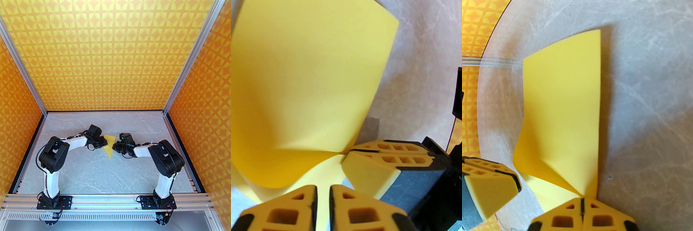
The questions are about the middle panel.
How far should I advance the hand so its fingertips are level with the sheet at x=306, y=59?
0.037 metres
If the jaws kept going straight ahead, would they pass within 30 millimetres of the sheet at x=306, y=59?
no
